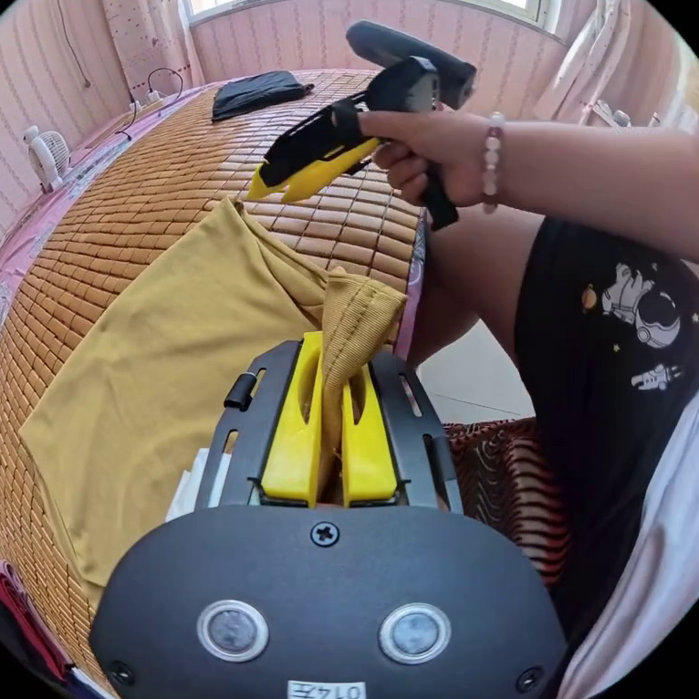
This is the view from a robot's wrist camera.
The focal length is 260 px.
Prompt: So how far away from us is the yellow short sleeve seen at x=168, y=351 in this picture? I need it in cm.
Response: It's about 15.7cm away.

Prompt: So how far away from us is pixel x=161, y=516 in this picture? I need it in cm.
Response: It's about 11.9cm away.

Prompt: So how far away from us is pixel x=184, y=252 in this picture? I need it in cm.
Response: It's about 18.8cm away.

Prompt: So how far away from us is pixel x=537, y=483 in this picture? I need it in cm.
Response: It's about 14.8cm away.

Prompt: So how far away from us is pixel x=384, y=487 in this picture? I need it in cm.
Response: It's about 6.3cm away.

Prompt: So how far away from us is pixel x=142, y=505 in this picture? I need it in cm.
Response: It's about 11.8cm away.

